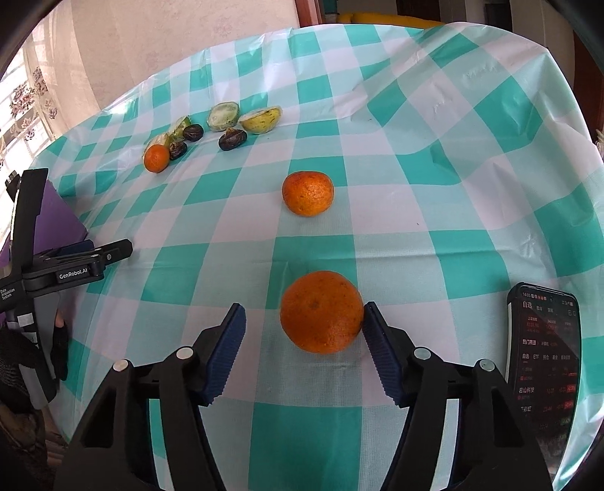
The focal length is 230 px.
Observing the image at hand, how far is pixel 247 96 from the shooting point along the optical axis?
14.12 inches

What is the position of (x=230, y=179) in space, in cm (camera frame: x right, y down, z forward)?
(-8.1, -7.8, 23.9)

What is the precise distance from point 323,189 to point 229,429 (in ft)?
0.551

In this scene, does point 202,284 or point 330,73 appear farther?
point 330,73

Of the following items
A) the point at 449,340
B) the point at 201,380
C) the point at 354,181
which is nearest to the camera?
the point at 201,380

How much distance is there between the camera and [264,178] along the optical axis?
0.748 feet

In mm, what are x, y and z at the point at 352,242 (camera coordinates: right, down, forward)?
(34, -6, 160)

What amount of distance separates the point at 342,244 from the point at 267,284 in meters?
0.058

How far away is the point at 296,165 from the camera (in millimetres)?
234

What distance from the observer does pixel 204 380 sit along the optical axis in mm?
63

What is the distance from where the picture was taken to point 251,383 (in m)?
0.111

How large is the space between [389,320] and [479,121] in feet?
0.628

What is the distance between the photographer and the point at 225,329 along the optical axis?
0.089 m

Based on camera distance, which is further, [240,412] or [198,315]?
[198,315]

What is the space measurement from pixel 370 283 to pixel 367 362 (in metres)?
0.049

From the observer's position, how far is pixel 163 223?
214 millimetres

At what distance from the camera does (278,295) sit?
143 mm
